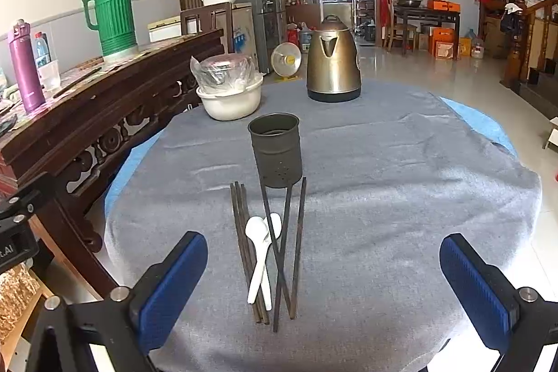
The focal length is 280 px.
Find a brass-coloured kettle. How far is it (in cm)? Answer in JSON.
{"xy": [333, 69], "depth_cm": 72.0}
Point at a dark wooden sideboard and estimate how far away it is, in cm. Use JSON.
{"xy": [85, 131], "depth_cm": 42.8}
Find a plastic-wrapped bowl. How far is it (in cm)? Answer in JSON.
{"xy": [232, 107], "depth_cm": 67.2}
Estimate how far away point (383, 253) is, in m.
0.326
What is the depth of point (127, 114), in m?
0.565
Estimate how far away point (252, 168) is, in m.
0.497
